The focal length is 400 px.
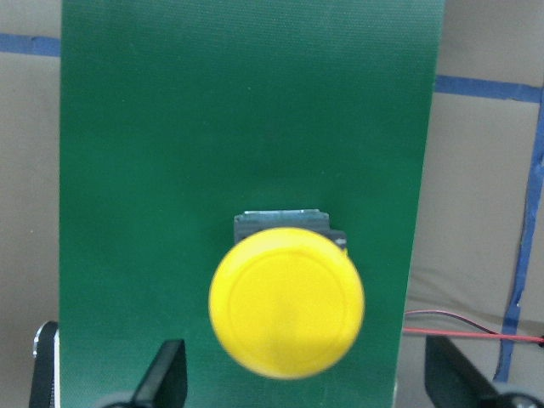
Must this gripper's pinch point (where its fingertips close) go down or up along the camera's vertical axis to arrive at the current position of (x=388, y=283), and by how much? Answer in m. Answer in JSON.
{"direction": "up", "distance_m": 0.024}

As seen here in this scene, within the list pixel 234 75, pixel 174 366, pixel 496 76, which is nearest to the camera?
pixel 174 366

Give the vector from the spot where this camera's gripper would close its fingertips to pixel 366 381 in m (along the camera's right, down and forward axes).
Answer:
(0.030, 0.021, 0.015)

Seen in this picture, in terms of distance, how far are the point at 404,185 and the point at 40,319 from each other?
0.23 m

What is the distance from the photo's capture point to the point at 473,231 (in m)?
0.24

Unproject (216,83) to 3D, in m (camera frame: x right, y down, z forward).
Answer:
(-0.023, -0.048, 0.157)

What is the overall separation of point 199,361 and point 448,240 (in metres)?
0.16

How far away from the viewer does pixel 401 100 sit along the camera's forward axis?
0.522 feet

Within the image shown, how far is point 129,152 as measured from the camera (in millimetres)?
159

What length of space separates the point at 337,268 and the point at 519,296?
0.18m

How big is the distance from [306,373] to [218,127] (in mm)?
97

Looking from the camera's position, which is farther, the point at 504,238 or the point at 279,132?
the point at 504,238

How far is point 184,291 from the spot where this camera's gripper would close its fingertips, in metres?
0.05

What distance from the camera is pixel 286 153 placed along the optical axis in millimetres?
162

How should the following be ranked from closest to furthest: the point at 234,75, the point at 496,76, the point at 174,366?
the point at 174,366 → the point at 234,75 → the point at 496,76

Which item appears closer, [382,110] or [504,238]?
[382,110]

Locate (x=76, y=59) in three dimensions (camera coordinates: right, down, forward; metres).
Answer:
(-0.076, -0.056, 0.153)

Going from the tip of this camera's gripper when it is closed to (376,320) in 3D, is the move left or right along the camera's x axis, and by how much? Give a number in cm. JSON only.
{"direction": "right", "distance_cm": 3.3}

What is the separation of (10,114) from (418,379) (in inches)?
11.75

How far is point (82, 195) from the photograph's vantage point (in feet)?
0.53

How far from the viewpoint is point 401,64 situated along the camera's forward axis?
0.16 metres

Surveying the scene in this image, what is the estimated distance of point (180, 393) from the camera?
0.450 feet

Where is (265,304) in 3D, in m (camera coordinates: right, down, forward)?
(-0.003, 0.032, 0.127)

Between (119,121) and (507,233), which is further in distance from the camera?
(507,233)

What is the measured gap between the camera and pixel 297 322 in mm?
128

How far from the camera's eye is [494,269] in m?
0.25

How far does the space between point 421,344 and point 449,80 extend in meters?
0.16
